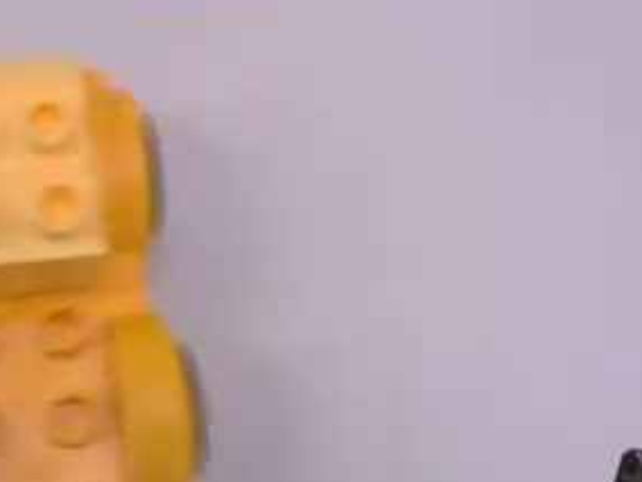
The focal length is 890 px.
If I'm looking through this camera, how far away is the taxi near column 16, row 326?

0.145 m.

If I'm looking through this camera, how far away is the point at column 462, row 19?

0.231 m.

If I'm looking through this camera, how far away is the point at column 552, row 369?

0.204 m.

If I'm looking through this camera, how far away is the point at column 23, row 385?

0.143 m.

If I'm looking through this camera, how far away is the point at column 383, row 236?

0.202 m.

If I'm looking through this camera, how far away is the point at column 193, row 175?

0.193 m.

